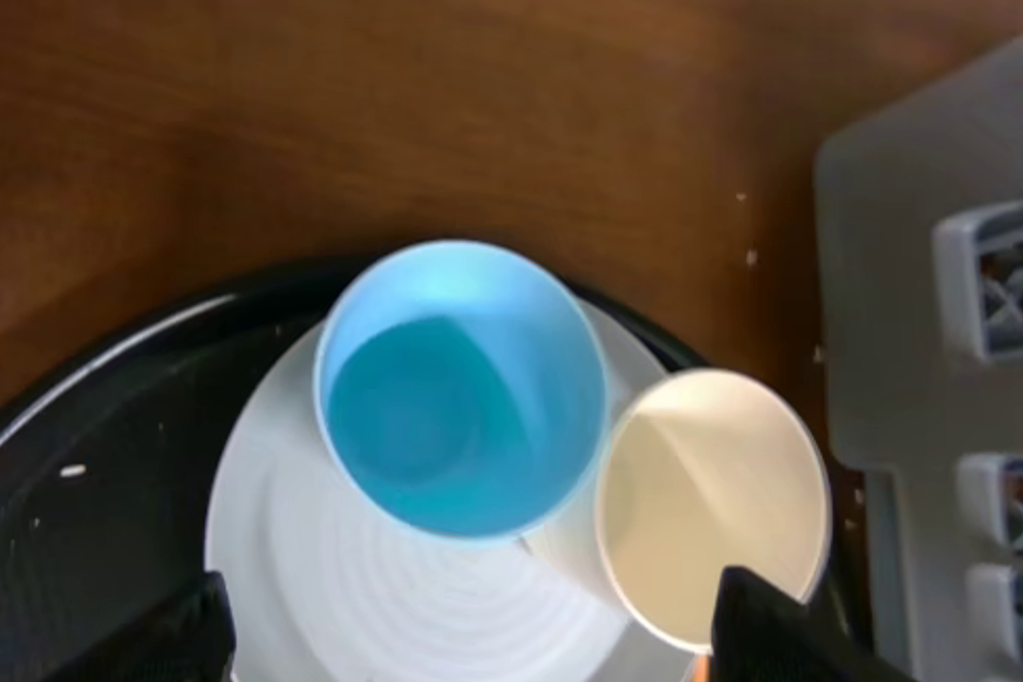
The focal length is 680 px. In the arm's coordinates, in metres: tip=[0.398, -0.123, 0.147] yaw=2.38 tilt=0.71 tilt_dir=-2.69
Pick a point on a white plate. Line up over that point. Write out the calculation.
White plate: at (419, 637)
Going straight down, the gripper lands at: (348, 543)
Gap right in the picture ≈ 0.028 m
Gap up in the picture ≈ -0.033 m
Picture right, in the arm's axes = (cos(yaw), sin(yaw)) = (cos(2.38), sin(2.38)) = (-0.724, 0.690)
Picture up, in the arm's axes = (-sin(yaw), cos(yaw)) = (-0.690, -0.724)
Move = gap right · picture right + gap up · picture up = 0.028 · (-0.724, 0.690) + (-0.033) · (-0.690, -0.724) = (0.002, 0.043) m
Target = tip + move = (0.398, -0.123) + (0.002, 0.043) = (0.400, -0.080) m
Length of the move = √(0.002² + 0.043²) = 0.043 m
Lined up before moving (within 0.02 m)? 0.043 ≥ 0.02, so no
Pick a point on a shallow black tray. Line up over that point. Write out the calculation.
Shallow black tray: at (28, 553)
Going straight down, the gripper lands at: (348, 543)
Gap right in the picture ≈ -0.100 m
Gap up in the picture ≈ -0.003 m
Picture right, in the arm's axes = (cos(yaw), sin(yaw)) = (cos(2.38), sin(2.38)) = (-0.724, 0.690)
Picture up, in the arm's axes = (-sin(yaw), cos(yaw)) = (-0.690, -0.724)
Move = gap right · picture right + gap up · picture up = -0.100 · (-0.724, 0.690) + (-0.003) · (-0.690, -0.724) = (0.074, -0.067) m
Target = tip + move = (0.398, -0.123) + (0.074, -0.067) = (0.472, -0.190) m
Length of the move = √(0.074² + (-0.067)²) = 0.100 m
Lined up before moving (within 0.02 m)? 0.100 ≥ 0.02, so no
